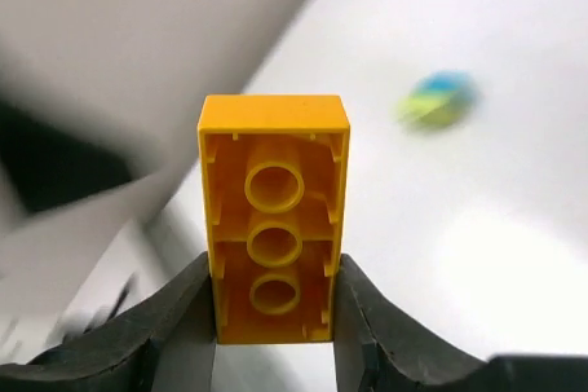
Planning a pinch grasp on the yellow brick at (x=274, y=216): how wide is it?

~1.2 inches.

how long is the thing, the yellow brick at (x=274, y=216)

~2.5 inches.

